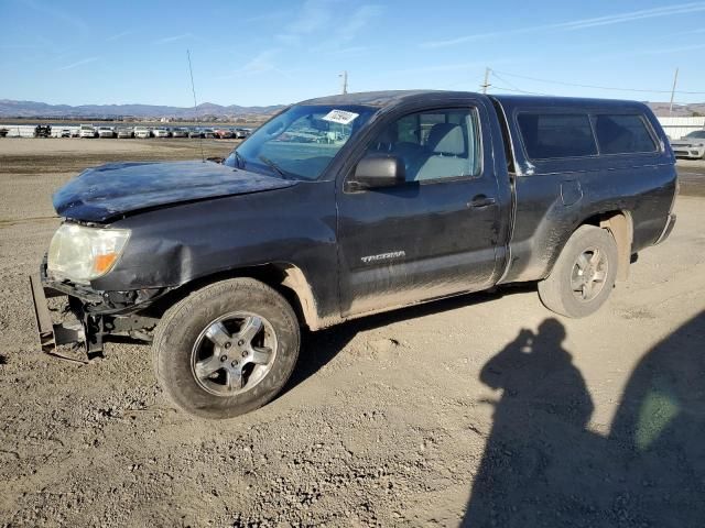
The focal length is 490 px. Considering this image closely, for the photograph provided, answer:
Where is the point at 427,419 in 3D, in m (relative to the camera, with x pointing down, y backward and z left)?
(0.97, -3.07, -0.47)

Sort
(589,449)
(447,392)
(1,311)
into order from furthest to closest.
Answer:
(1,311), (447,392), (589,449)

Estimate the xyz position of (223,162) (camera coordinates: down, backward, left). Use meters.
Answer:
(-0.87, -4.19, 1.10)

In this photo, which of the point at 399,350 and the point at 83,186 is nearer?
the point at 83,186

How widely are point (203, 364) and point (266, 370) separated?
393mm

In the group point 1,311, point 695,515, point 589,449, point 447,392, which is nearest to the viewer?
point 695,515

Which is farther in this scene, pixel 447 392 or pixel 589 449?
pixel 447 392

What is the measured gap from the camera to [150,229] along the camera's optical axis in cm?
258

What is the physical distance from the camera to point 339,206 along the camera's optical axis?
3.12 metres

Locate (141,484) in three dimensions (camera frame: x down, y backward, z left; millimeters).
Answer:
(1127, -2506, 1076)

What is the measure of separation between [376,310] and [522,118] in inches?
79.9

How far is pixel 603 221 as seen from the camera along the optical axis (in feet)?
15.9

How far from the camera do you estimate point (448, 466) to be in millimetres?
2641

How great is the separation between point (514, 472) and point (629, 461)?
2.13ft

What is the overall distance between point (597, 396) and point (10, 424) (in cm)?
371

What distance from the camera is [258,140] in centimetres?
418

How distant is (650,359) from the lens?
151 inches

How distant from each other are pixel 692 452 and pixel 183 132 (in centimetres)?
5802

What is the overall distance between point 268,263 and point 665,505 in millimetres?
2400

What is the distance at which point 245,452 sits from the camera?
276 centimetres

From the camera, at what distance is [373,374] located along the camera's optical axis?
3611mm

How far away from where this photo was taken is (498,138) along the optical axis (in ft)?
12.6

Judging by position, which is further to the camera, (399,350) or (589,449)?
(399,350)
